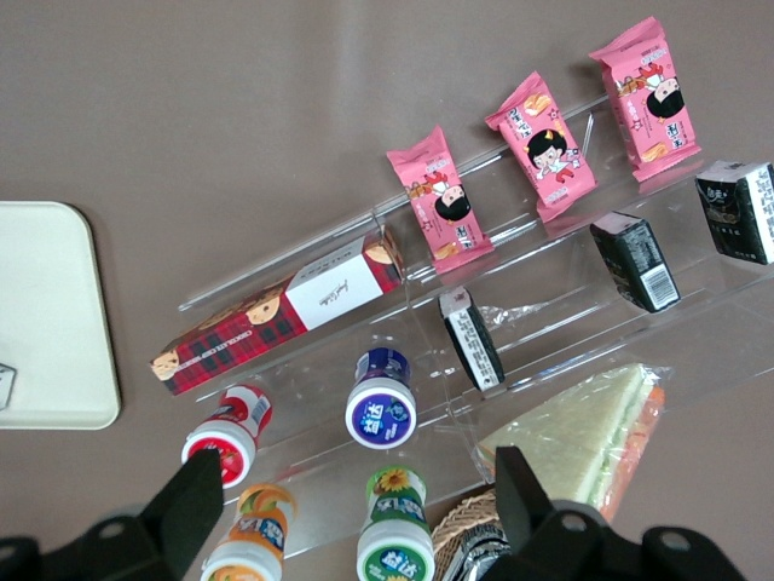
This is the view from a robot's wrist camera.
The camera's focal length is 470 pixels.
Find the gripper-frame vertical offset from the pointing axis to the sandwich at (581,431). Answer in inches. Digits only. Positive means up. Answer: -2.7
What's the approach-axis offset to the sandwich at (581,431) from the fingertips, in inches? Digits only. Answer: 6.6
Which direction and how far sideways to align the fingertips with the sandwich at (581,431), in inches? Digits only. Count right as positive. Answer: 5.6
